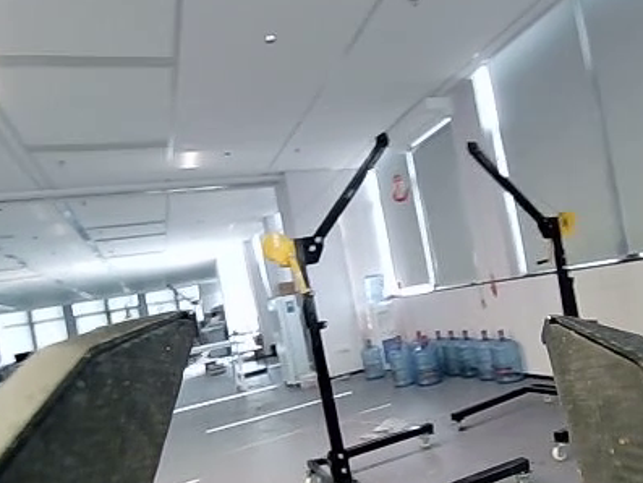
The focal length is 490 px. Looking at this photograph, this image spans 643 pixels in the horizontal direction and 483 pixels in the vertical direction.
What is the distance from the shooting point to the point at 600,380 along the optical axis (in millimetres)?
70

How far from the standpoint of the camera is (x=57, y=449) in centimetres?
6.3

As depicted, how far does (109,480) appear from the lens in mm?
72

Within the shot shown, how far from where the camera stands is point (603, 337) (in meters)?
0.073

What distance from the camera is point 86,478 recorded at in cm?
6.8

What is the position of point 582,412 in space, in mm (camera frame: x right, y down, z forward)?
(44, 29, 77)

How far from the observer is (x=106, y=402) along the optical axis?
0.072 m

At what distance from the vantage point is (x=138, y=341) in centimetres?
8.2

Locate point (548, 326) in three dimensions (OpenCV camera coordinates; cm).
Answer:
(4.6, 1.7, 9.3)

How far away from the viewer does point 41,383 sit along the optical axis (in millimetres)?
65

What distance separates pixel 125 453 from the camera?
3.01 inches

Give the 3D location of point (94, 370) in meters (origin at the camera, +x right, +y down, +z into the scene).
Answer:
(-0.031, 0.018, 0.070)
